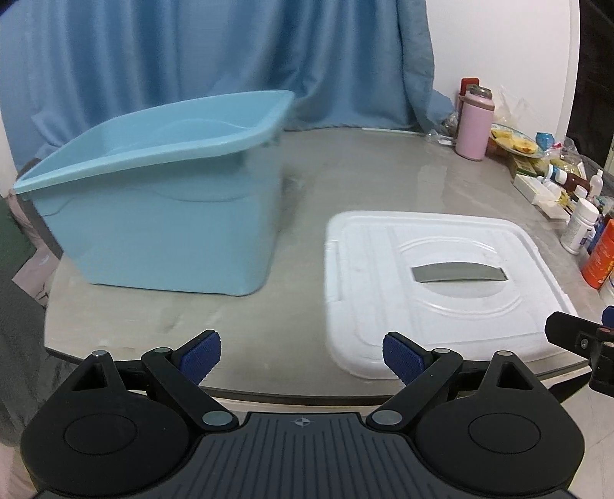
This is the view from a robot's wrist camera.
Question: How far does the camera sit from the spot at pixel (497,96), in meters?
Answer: Roughly 0.629 meters

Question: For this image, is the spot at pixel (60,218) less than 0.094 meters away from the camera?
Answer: No

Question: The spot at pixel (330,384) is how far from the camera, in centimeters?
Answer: Roughly 22.7 centimeters

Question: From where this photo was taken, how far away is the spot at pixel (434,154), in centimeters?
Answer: Roughly 60.5 centimeters

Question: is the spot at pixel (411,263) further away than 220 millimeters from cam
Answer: Yes

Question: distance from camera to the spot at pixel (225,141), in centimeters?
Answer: Roughly 16.6 centimeters

